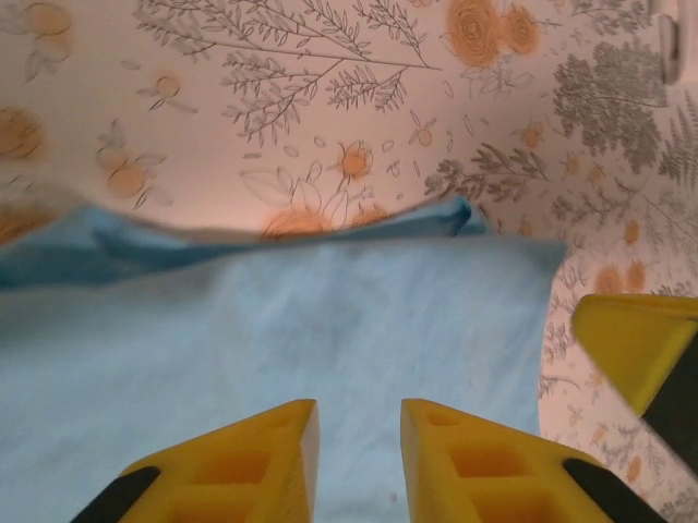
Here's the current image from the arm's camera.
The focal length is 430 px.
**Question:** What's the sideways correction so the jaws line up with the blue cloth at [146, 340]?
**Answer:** 2.9 inches left

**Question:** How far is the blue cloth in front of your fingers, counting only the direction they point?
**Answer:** 2.1 inches

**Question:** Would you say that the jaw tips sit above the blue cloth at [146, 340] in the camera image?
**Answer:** no

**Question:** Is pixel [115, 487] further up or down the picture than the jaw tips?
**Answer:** down

